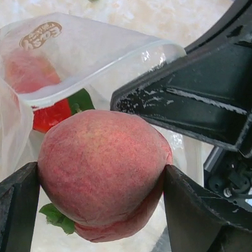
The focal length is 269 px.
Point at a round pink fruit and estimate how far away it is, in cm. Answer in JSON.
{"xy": [104, 153], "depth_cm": 12.3}
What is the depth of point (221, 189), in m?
0.411
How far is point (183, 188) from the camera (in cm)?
10.6
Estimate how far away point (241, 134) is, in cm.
15.4
